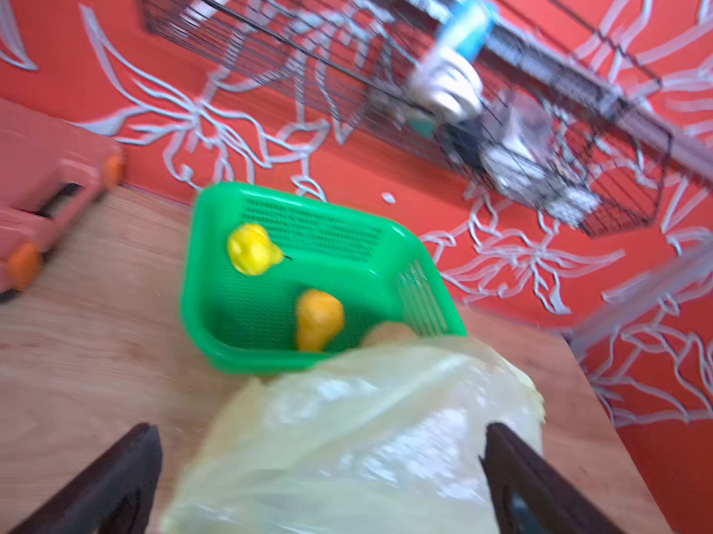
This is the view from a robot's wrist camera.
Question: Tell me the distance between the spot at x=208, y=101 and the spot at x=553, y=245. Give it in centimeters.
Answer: About 62.9 cm, straight-line.

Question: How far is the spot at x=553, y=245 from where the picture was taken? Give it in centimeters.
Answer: I'd say 65.7 cm.

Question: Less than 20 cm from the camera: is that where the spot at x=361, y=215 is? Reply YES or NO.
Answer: NO

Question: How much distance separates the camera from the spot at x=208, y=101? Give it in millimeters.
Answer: The depth is 418 mm.

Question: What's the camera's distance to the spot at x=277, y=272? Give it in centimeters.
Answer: It's 51.7 cm away.

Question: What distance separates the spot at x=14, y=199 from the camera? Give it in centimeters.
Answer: Somewhere near 32.7 cm.

